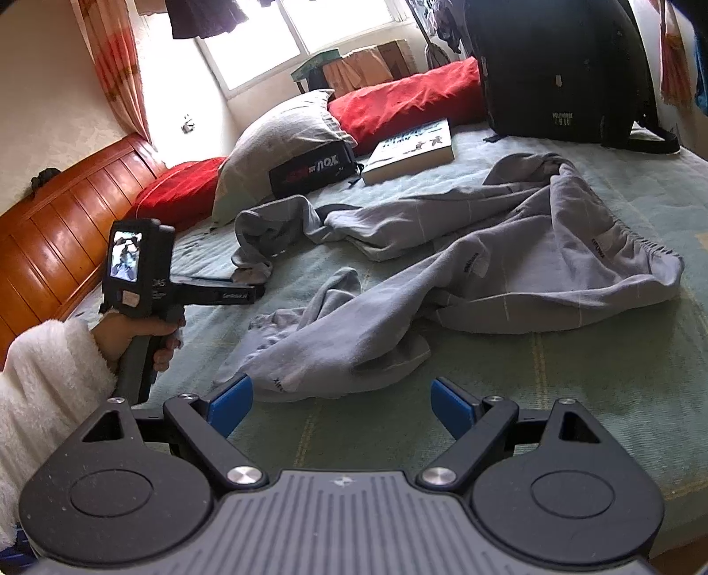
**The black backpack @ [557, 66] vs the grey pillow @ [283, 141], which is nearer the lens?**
black backpack

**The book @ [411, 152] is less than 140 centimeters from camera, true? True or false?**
true

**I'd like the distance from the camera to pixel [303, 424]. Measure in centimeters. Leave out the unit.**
22.9

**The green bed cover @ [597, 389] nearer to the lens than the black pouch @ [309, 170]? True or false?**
true

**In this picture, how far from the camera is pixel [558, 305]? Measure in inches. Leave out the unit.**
7.4

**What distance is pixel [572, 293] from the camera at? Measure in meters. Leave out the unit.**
0.184

